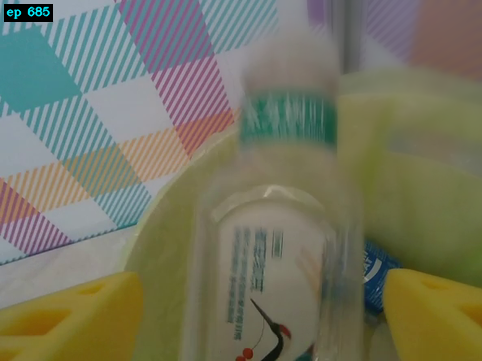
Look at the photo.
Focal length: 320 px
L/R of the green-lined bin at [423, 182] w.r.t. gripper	right
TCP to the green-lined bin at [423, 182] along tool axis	0.158m
